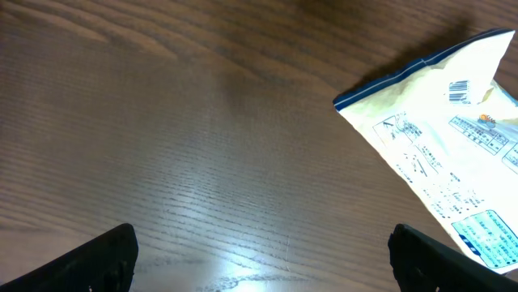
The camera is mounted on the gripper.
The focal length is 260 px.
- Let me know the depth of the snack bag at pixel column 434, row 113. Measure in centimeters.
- 24 centimetres, roughly.
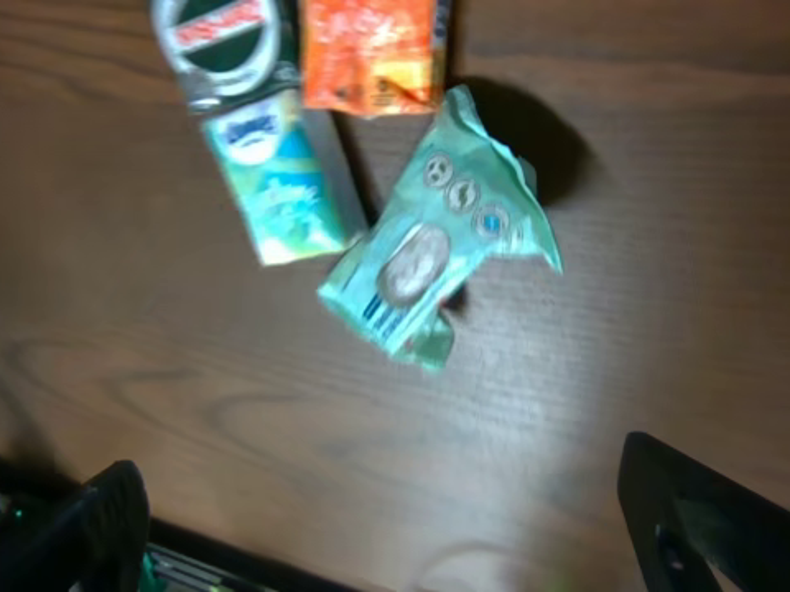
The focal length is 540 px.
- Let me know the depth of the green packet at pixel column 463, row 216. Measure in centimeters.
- 21 centimetres, roughly.
